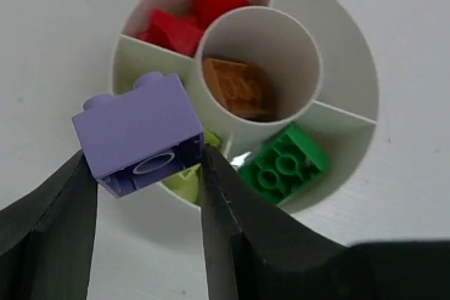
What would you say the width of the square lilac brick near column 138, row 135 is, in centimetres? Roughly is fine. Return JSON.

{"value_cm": 3}

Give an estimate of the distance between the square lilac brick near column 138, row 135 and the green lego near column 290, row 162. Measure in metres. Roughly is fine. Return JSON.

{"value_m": 0.18}

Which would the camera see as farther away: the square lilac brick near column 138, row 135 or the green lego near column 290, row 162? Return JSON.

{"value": "green lego"}

